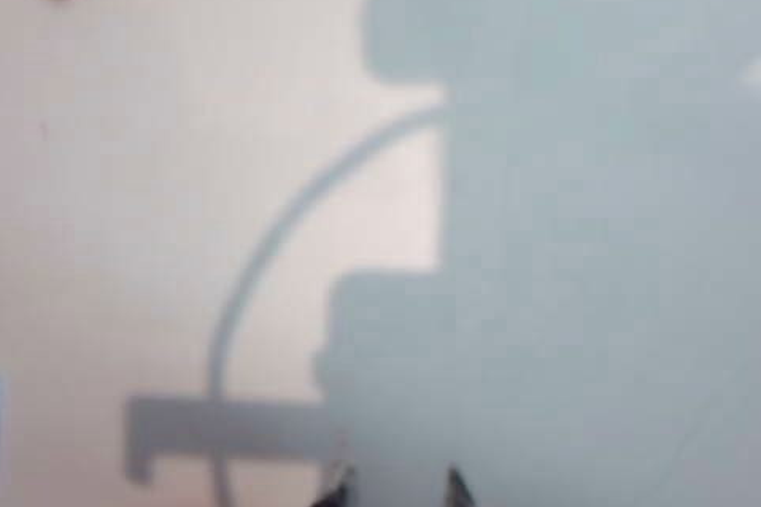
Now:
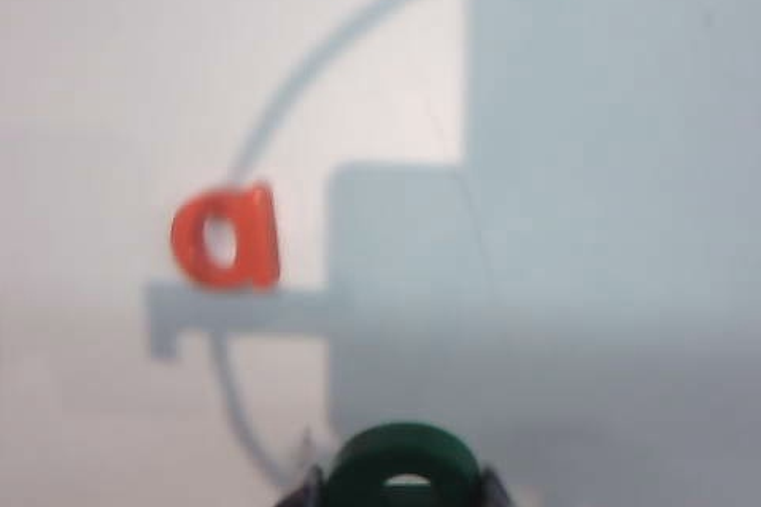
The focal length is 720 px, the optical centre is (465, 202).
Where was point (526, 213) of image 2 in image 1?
out of view
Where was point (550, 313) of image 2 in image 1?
out of view
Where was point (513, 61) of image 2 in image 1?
out of view
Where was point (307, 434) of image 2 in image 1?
out of view
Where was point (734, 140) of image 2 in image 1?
out of view
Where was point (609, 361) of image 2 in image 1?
out of view
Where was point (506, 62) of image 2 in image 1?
out of view
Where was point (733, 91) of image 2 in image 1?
out of view
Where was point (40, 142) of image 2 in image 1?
out of view
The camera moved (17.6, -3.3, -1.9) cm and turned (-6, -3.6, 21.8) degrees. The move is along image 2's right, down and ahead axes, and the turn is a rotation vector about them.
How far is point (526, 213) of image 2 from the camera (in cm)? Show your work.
Match in image 1: out of view, so can't triangulate
Estimated depth ≈ 14.6 cm
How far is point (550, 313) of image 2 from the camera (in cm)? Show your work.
Match in image 1: out of view, so can't triangulate
Estimated depth ≈ 15.0 cm
